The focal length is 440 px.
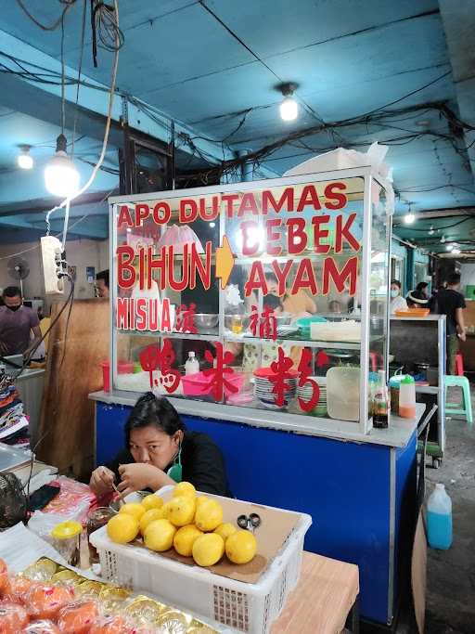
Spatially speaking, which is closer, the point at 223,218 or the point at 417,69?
the point at 223,218

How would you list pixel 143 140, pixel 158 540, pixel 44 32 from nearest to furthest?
pixel 158 540 < pixel 44 32 < pixel 143 140

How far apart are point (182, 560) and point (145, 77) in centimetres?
380

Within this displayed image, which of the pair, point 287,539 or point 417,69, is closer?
point 287,539

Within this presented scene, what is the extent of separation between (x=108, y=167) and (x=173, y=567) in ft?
19.1

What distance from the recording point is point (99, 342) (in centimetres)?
356

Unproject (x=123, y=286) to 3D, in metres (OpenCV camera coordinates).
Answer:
(-0.80, -0.22, 3.13)

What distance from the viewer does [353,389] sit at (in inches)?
95.3

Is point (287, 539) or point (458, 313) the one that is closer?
point (287, 539)

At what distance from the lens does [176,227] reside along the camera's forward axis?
3.07 m

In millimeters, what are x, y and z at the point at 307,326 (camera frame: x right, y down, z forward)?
(428, 57, 2705)

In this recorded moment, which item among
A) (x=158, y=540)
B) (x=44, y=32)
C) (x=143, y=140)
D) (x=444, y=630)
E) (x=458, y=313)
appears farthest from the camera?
(x=458, y=313)

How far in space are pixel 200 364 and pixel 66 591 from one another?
2.26 m

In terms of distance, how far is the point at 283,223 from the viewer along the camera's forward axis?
2654 mm

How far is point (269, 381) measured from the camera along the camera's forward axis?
2693 mm

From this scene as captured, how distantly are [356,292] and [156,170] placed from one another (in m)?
2.96

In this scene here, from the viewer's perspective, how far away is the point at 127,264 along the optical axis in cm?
311

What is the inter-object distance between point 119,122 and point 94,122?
0.72 ft

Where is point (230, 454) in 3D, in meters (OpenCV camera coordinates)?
(-0.04, 0.82, 2.65)

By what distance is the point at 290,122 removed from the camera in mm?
4715

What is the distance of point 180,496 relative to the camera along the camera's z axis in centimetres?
122

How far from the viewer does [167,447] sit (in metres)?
1.96

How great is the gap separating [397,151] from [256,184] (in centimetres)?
391
